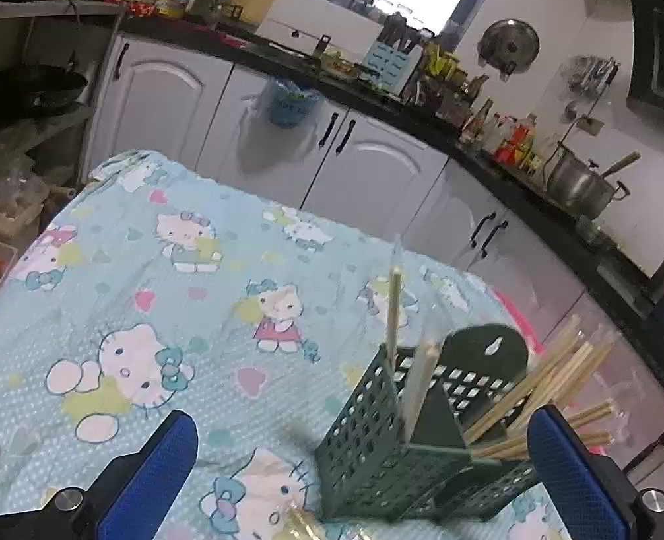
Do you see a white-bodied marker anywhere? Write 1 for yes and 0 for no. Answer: 0
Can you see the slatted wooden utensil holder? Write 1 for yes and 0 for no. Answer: 0
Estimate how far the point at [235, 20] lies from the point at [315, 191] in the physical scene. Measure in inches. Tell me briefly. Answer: Just about 34.7 inches.
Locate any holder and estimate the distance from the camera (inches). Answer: [410, 447], 8.6 inches
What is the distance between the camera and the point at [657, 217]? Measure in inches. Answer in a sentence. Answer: Its depth is about 41.9 inches.
